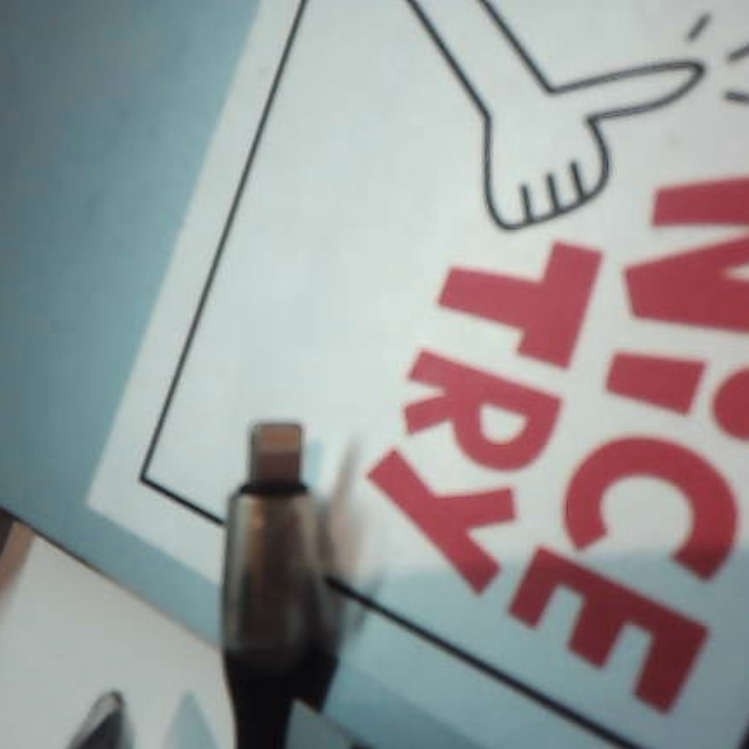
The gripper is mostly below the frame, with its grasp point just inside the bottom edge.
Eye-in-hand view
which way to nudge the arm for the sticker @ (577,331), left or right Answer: Right.
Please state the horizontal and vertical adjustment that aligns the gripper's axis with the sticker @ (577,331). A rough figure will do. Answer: Right: 0.04 m / up: 0.05 m.
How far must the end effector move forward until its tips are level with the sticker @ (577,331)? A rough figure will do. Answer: 0.01 m.
